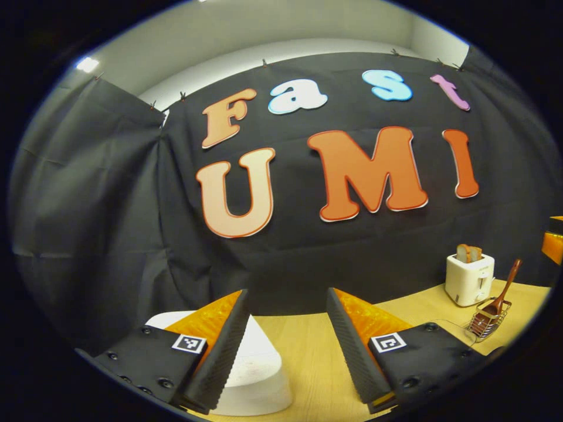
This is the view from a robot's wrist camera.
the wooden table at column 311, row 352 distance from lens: 0.369 m.
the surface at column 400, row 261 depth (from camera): 0.517 m.
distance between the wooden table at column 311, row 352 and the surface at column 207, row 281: 0.507 m.
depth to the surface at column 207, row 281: 0.678 m.
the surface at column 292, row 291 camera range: 0.590 m.
